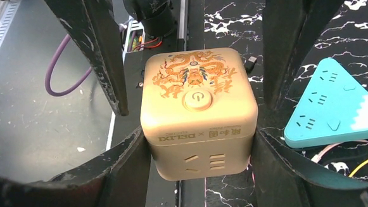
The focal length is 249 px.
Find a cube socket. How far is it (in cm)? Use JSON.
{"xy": [199, 107], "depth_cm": 11.4}
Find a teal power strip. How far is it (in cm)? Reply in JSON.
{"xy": [336, 111], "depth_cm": 34.0}
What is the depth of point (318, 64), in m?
0.387
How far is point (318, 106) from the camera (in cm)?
35.3
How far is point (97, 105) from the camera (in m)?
0.467
